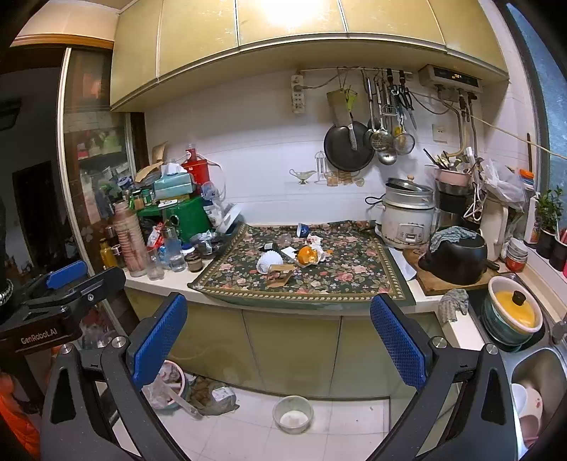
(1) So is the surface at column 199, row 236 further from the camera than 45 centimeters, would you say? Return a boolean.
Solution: true
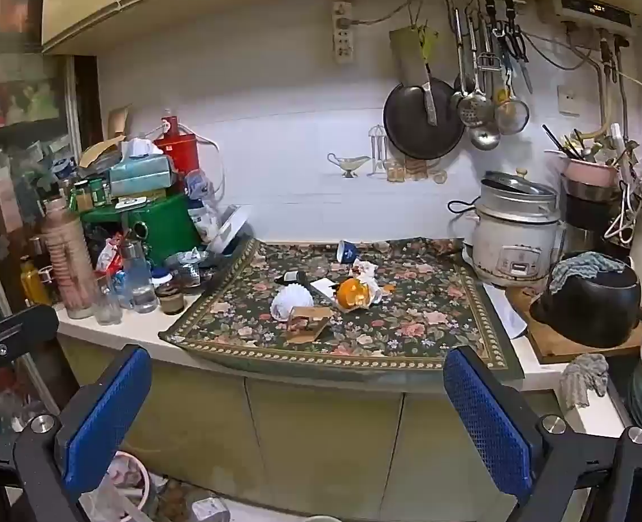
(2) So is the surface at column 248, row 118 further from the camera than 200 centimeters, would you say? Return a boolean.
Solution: false
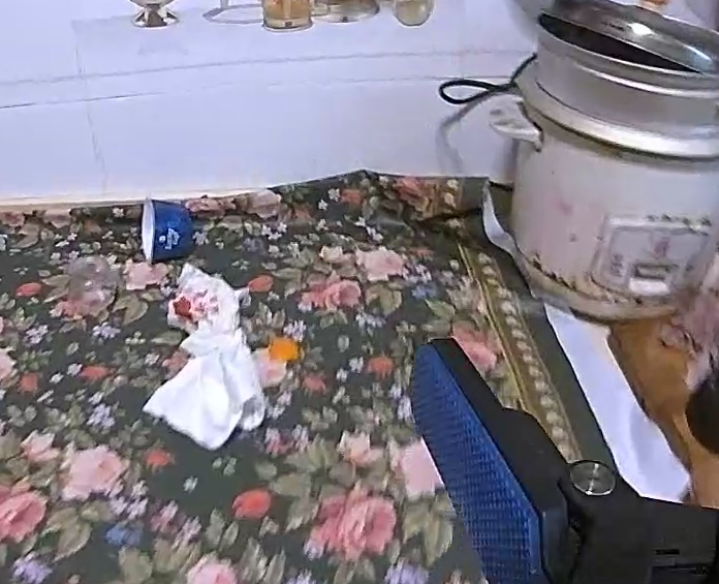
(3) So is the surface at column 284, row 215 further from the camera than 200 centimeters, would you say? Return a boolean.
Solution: false
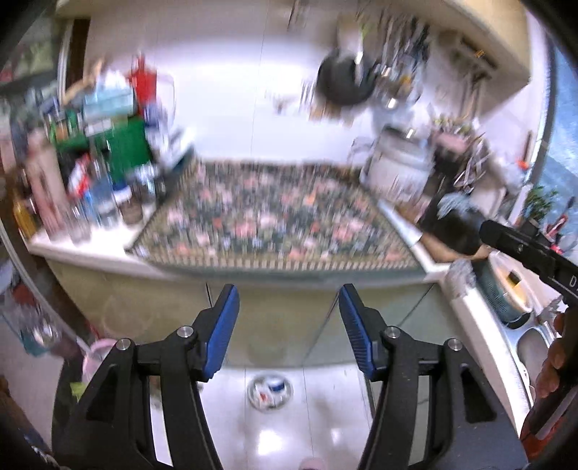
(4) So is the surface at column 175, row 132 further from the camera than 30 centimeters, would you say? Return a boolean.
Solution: true
